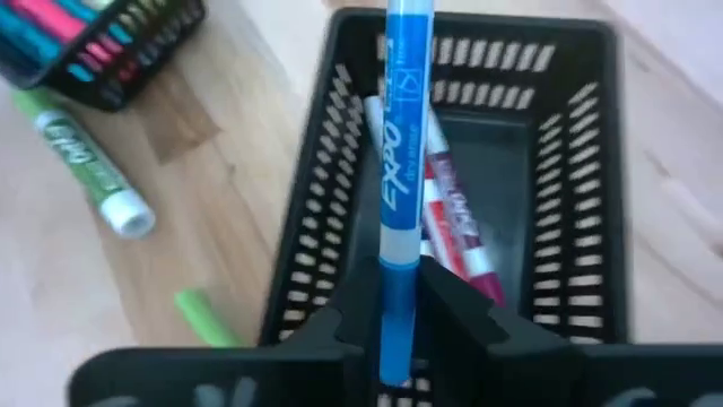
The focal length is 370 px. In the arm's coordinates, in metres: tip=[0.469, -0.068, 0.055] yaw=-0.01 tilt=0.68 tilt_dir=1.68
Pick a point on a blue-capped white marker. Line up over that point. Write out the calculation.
Blue-capped white marker: at (398, 170)
Spot straight below the gripper: (398, 269)
Gap right in the picture ≈ 0.000 m
Gap up in the picture ≈ 0.018 m
Picture right, in the arm's axes = (cos(yaw), sin(yaw)) = (cos(-0.01), sin(-0.01)) = (1.000, -0.010)
Picture up, in the arm's axes = (-sin(yaw), cos(yaw)) = (0.010, 1.000)
Move = gap right × picture right + gap up × picture up = 0.000 × (1.000, -0.010) + 0.018 × (0.010, 1.000) = (0.000, 0.018) m
Target = tip + move = (0.469, -0.068) + (0.000, 0.018) = (0.469, -0.050) m
Length of the move = √(0.000² + 0.018²) = 0.018 m
Already lined up (within 0.02 m)? 0.018 < 0.02, so yes
